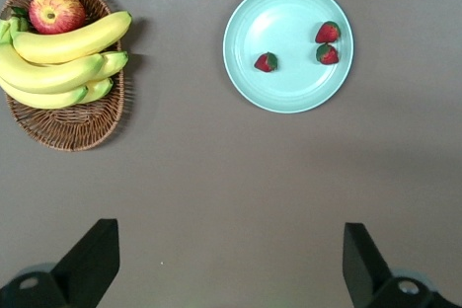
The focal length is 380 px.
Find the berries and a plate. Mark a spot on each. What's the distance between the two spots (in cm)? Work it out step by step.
Berries: pixel (267, 61), depth ≈ 58.0 cm
Plate: pixel (282, 16), depth ≈ 59.5 cm
Offset across the image ≈ 7.6 cm
Depth offset = 59.5 − 58.0 = 1.5 cm
Straight-line distance = √(offset across the image² + depth offset²) = √(7.6² + 1.5²) = 7.7 cm
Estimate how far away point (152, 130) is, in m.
0.649
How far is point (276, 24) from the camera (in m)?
0.598
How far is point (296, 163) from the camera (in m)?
0.642
